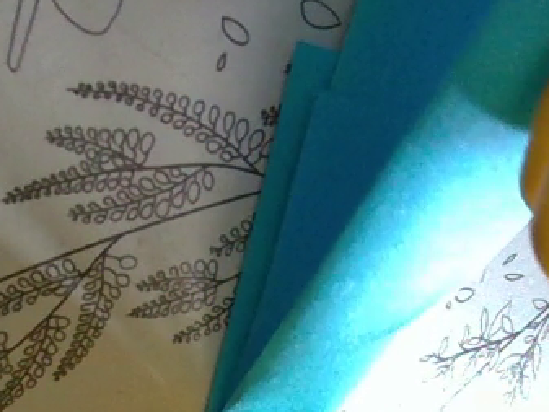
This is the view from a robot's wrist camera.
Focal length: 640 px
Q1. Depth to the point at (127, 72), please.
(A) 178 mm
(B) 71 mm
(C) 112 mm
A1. (B) 71 mm

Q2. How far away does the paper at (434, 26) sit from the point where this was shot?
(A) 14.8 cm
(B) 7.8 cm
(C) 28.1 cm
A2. (B) 7.8 cm

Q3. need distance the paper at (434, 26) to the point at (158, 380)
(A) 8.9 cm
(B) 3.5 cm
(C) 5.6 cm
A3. (C) 5.6 cm

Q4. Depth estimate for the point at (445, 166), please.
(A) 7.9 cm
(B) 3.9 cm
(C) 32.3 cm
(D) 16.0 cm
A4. (A) 7.9 cm

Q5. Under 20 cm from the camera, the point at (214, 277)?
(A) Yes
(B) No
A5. (A) Yes

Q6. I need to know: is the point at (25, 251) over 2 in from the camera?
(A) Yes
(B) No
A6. (A) Yes

